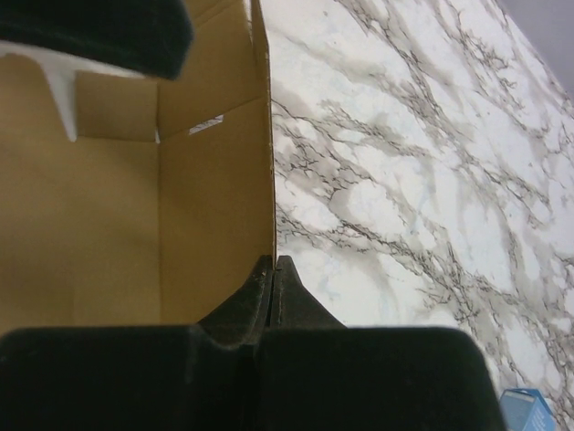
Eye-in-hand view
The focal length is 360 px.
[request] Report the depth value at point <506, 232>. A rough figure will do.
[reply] roughly 39 centimeters
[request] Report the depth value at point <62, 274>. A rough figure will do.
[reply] roughly 21 centimeters
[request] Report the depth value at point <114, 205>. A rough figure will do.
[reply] roughly 22 centimeters
